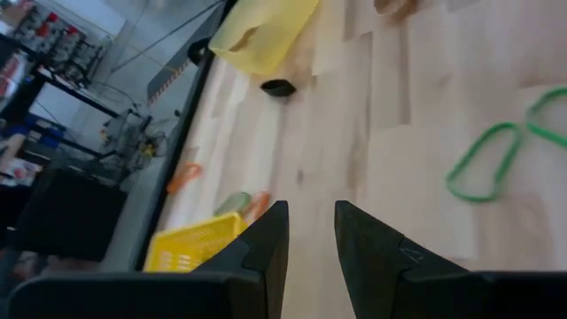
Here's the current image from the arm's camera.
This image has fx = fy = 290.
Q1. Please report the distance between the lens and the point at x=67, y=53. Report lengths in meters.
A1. 4.256 meters.

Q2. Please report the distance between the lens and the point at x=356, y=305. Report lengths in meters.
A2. 0.084 meters.

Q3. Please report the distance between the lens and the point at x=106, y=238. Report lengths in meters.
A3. 2.439 meters.

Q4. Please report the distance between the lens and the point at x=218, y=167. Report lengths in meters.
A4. 0.451 meters.

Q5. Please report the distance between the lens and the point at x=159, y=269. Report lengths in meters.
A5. 0.356 meters.

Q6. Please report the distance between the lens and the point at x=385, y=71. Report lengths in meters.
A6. 0.334 meters.

